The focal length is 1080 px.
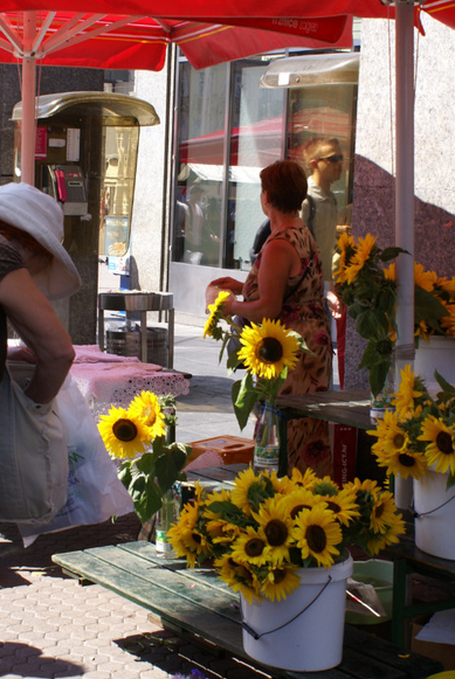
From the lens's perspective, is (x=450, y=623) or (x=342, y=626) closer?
(x=342, y=626)

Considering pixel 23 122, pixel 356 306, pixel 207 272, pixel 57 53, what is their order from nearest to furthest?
1. pixel 356 306
2. pixel 23 122
3. pixel 57 53
4. pixel 207 272

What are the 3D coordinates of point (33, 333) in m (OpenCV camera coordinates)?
(-0.50, -0.02, 2.77)

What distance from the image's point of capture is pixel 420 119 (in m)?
6.24

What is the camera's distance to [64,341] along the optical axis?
283 cm

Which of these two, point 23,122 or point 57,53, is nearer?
point 23,122

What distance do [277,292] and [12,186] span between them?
2088 millimetres

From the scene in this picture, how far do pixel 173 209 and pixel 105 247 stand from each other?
15.3 ft

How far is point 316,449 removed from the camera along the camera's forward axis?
491 centimetres

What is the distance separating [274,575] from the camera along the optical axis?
10.1 feet

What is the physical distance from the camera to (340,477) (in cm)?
565

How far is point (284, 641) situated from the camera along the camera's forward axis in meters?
3.21

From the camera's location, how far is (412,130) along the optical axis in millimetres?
3906

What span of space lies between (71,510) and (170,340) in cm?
373

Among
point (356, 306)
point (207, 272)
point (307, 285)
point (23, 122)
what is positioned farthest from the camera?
point (207, 272)

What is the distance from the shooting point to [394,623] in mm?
3558

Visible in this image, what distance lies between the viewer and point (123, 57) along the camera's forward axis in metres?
7.37

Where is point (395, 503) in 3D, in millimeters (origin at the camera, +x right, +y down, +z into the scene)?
(597, 582, 3858)

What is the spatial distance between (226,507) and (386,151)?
374 centimetres

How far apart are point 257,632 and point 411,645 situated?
973mm

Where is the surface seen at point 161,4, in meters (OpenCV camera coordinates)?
(-0.29, -1.50, 4.86)

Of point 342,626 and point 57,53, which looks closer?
point 342,626

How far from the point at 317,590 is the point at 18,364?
2379mm
